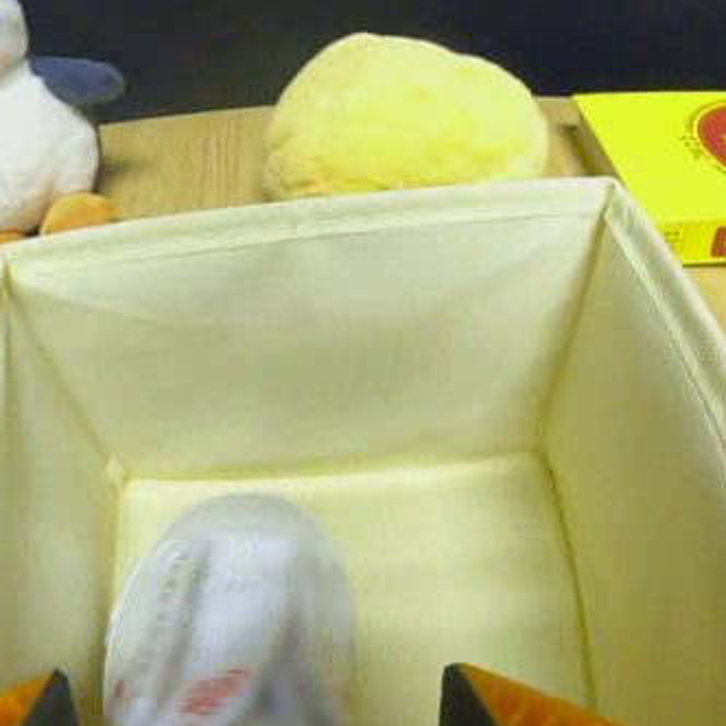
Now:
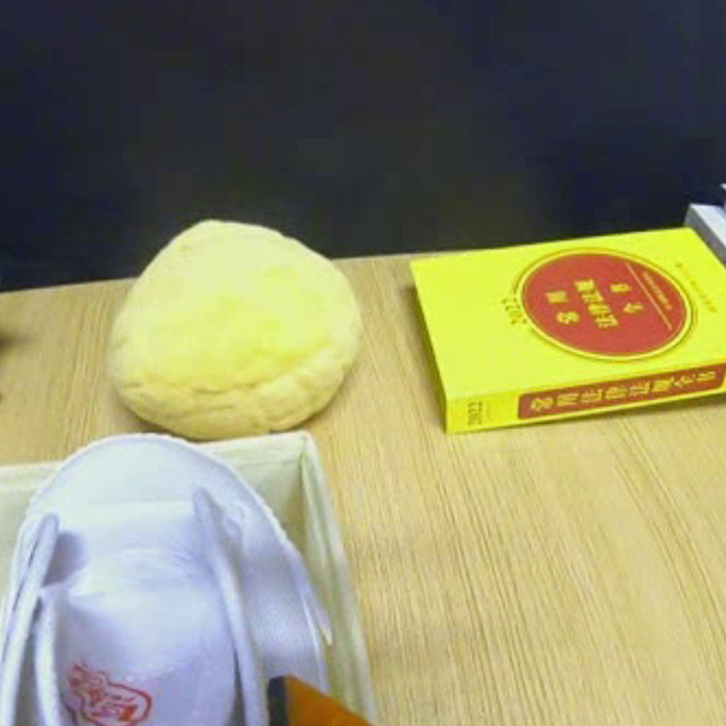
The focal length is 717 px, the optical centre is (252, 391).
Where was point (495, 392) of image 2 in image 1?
[693, 221]
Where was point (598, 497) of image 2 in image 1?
out of view
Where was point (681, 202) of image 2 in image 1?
out of view
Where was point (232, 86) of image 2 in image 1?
out of view
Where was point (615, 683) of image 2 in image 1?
out of view
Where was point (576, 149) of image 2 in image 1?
[719, 16]
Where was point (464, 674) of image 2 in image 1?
hidden
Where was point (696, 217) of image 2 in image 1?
out of view
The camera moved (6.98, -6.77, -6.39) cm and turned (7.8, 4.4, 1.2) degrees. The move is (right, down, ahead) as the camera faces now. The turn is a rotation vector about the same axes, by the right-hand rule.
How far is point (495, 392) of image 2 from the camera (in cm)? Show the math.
In image 1: (693, 221)
Lens distortion: too large to triangulate
Estimated depth ~ 44.7 cm
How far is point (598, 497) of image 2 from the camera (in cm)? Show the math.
In image 1: out of view, so can't triangulate
Estimated depth ~ 42.0 cm
